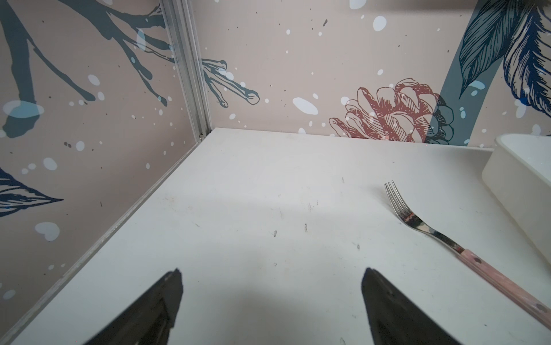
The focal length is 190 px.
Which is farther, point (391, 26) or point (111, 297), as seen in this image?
point (391, 26)

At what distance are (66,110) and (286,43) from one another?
1.247 feet

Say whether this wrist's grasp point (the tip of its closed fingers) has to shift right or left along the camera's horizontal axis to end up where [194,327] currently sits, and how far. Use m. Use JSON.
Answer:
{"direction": "left", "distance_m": 0.067}

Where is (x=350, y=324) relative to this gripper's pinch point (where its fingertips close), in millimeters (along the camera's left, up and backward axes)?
(-67, -75, -71)

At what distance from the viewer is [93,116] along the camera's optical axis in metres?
0.273

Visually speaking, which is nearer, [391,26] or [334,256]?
[334,256]

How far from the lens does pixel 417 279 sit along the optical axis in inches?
7.71

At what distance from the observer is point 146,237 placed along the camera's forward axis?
24.0 cm

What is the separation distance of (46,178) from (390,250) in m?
0.409

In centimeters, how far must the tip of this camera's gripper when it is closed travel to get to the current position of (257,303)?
11.0

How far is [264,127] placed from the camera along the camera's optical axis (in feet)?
1.672

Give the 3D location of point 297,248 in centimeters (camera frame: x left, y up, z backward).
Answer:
(-2.9, -8.7, -22.5)

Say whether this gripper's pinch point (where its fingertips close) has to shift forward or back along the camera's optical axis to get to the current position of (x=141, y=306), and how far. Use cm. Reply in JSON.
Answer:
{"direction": "back", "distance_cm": 2.6}

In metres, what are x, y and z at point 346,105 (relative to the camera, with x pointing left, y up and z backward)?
(-0.172, 0.137, -0.448)

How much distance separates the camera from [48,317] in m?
0.176

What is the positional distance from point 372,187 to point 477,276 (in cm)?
14.2

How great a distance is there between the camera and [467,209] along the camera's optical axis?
265mm

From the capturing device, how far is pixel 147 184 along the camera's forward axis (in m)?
0.378

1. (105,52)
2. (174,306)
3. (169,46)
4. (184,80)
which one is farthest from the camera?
(184,80)

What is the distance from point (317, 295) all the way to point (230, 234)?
0.117 m

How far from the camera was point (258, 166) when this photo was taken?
355 mm

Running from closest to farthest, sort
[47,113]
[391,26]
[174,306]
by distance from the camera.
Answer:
[174,306] < [47,113] < [391,26]

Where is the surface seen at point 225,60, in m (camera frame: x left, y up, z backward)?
(0.108, 0.234, -0.448)

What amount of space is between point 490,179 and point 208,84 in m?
0.566

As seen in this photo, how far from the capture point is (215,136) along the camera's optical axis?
451mm

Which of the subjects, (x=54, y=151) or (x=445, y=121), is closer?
(x=54, y=151)

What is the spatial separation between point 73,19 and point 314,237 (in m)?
0.395
